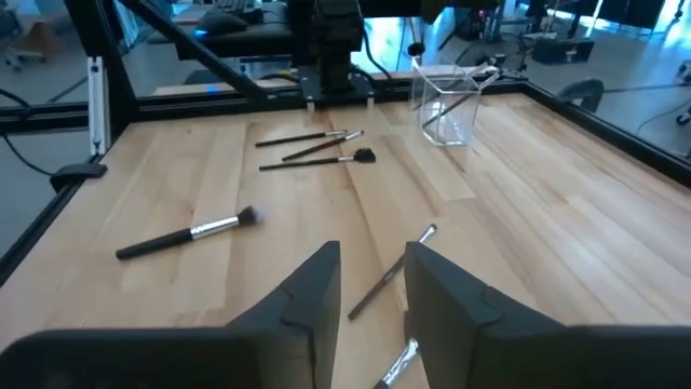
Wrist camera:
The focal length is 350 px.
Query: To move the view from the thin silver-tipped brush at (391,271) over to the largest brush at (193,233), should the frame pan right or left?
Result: Left
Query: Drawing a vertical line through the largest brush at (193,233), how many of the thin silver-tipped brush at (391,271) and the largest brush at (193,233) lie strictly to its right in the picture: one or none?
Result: One
